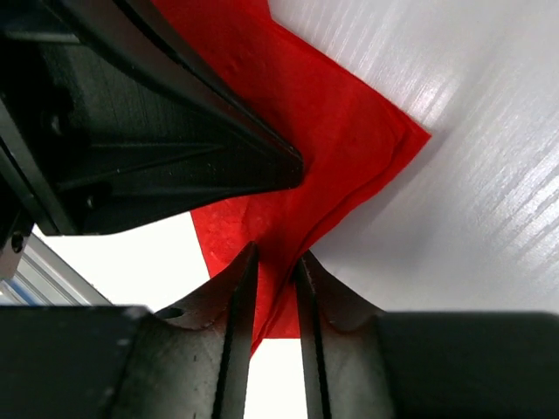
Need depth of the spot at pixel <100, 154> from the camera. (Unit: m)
0.10 meters

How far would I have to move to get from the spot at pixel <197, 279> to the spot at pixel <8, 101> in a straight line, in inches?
5 inches

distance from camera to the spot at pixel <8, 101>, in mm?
73 millimeters

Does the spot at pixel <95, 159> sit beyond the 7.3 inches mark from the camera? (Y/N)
N

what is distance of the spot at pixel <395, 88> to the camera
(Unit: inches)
4 inches

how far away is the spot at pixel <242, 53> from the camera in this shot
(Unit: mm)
128 millimeters

